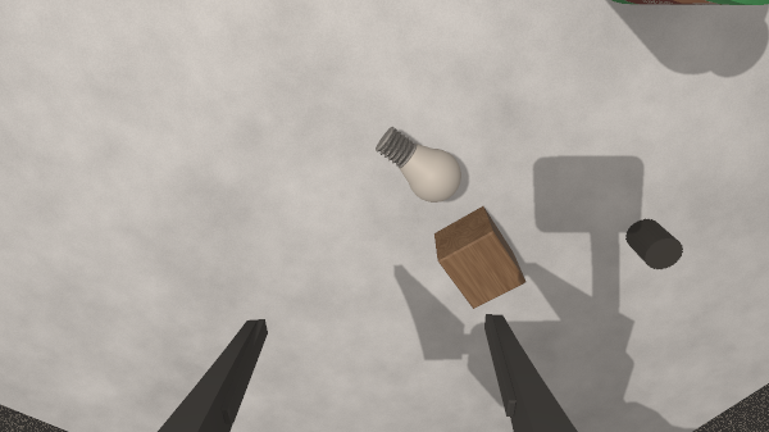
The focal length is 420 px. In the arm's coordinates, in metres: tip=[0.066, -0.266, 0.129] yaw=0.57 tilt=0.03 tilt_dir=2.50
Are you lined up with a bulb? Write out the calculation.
Bulb: pixel (422, 167)
Spot straight below the gripper: (388, 184)
Offset right in the picture ≈ 0.020 m
Offset up in the picture ≈ 0.022 m
Picture right, in the arm's axes = (cos(yaw), sin(yaw)) = (cos(0.57), sin(0.57)) = (0.842, 0.540)
Picture up, in the arm's axes = (-sin(yaw), cos(yaw)) = (-0.540, 0.842)
Move = offset right × picture right + offset up × picture up = 0.020 × (0.842, 0.540) + 0.022 × (-0.540, 0.842) = (0.005, 0.029) m
Target = tip + move = (0.066, -0.266) + (0.005, 0.029) = (0.071, -0.237) m
Distance to move = √(0.005² + 0.029²) = 0.029 m
Lined up (within 0.02 m)? 0.029 ≥ 0.02, so no
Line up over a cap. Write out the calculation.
Cap: pixel (654, 244)
Spot straight below the gripper: (388, 184)
Offset right in the picture ≈ 0.159 m
Offset up in the picture ≈ -0.030 m
Picture right, in the arm's axes = (cos(yaw), sin(yaw)) = (cos(0.57), sin(0.57)) = (0.842, 0.540)
Picture up, in the arm's axes = (-sin(yaw), cos(yaw)) = (-0.540, 0.842)
Move = offset right × picture right + offset up × picture up = 0.159 × (0.842, 0.540) + (-0.030) × (-0.540, 0.842) = (0.150, 0.061) m
Target = tip + move = (0.066, -0.266) + (0.150, 0.061) = (0.216, -0.205) m
Distance to move = √(0.150² + 0.061²) = 0.162 m
Lined up to begin with (within 0.02 m)? 0.162 ≥ 0.02, so no
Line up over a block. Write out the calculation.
Block: pixel (477, 258)
Spot straight below the gripper: (388, 184)
Offset right in the picture ≈ 0.052 m
Offset up in the picture ≈ -0.032 m
Picture right, in the arm's axes = (cos(yaw), sin(yaw)) = (cos(0.57), sin(0.57)) = (0.842, 0.540)
Picture up, in the arm's axes = (-sin(yaw), cos(yaw)) = (-0.540, 0.842)
Move = offset right × picture right + offset up × picture up = 0.052 × (0.842, 0.540) + (-0.032) × (-0.540, 0.842) = (0.061, 0.001) m
Target = tip + move = (0.066, -0.266) + (0.061, 0.001) = (0.127, -0.265) m
Distance to move = √(0.061² + 0.001²) = 0.061 m
Lined up to begin with (within 0.02 m)? 0.061 ≥ 0.02, so no
